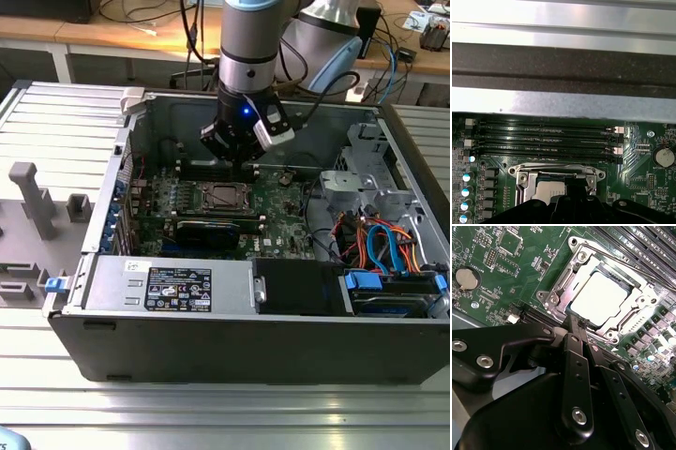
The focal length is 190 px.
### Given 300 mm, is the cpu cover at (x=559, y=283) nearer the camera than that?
Yes.

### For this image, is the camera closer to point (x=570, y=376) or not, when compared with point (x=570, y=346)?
Yes.

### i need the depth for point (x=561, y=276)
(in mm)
Roughly 166 mm.

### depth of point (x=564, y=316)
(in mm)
Roughly 188 mm.

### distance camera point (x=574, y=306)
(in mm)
Roughly 177 mm.

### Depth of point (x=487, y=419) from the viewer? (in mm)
Roughly 55 mm.

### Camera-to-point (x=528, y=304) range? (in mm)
Roughly 186 mm.

